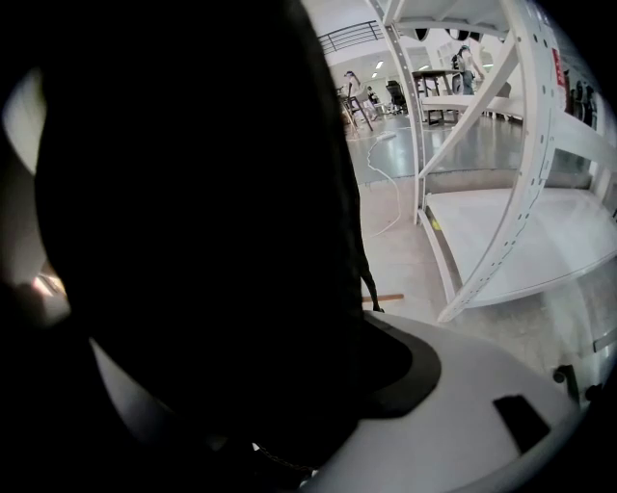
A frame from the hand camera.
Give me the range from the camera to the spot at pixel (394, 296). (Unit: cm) It's roughly 56.1 centimetres from the lens.
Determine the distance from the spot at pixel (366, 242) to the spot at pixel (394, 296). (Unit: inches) ~14.6 inches
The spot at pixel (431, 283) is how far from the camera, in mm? 523 millimetres, roughly.
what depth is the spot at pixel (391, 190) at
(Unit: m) 0.717 metres from the camera.
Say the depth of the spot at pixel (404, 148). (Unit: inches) Close to 37.8 inches.
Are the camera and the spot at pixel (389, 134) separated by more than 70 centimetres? yes
